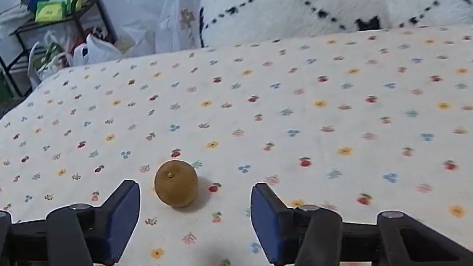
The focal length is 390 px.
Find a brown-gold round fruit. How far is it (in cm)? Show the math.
Location: (176, 179)
Opposite edges: (176, 160), (176, 207)
Size in the image = 207 - 160 = 47 px
Real size ≈ 2.8 cm
Depth = focal length × real size / size in the image = 390 × 2.8 / 47 = 23.2 cm
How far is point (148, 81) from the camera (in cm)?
35.6
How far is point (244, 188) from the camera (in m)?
0.22
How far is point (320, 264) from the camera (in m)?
0.07
